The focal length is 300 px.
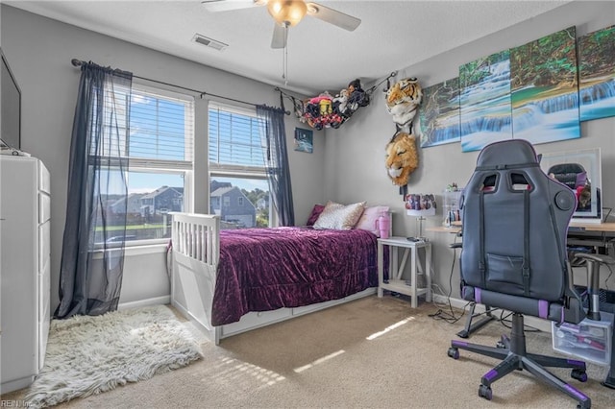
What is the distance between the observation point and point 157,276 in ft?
9.61

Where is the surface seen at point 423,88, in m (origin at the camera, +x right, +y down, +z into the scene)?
(1.21, -1.21, 3.15)

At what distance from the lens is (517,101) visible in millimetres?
2477

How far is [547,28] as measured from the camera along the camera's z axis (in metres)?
2.35

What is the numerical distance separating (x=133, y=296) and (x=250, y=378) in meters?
1.69

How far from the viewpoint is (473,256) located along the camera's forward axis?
160 centimetres

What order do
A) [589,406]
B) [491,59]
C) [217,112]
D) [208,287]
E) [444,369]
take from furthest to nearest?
[217,112]
[491,59]
[208,287]
[444,369]
[589,406]

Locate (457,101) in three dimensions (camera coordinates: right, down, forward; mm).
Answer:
(1422, -977, 2859)

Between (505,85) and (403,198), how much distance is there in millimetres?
1373

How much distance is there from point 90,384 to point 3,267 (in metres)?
0.73

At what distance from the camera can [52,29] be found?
245 centimetres

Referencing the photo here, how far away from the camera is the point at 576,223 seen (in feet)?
6.24

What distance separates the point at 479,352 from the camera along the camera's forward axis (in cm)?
175

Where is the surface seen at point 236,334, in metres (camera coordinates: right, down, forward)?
(-0.53, 0.97, 2.25)

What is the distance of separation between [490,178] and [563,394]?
1.14m

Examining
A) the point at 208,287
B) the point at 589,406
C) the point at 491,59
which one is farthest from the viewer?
the point at 491,59

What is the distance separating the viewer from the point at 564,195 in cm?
135

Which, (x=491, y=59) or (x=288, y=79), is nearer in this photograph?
(x=491, y=59)

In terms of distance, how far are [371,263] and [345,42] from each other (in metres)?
2.16

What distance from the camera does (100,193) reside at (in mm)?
2555

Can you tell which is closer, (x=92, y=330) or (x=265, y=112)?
(x=92, y=330)

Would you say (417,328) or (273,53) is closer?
(417,328)

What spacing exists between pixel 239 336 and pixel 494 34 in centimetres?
329
